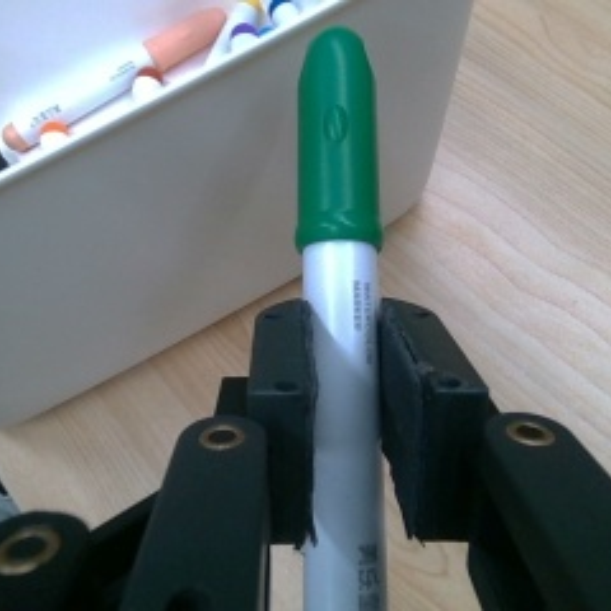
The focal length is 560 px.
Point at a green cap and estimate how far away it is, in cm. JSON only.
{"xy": [337, 113], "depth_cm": 10.2}
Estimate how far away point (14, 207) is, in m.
0.122
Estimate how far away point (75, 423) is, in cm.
24.4
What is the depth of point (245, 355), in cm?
24.7
